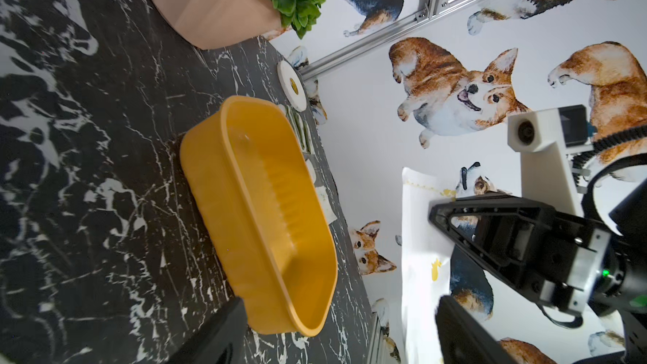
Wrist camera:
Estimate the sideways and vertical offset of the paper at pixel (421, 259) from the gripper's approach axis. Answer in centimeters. right: 6 cm; down: 6 cm
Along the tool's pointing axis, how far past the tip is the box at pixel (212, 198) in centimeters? 12 cm
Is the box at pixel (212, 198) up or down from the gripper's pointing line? down
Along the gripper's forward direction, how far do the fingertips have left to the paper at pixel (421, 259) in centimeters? 8 cm
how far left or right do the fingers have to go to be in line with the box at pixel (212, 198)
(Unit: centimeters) left: 11 cm
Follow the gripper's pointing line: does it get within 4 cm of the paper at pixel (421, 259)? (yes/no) no
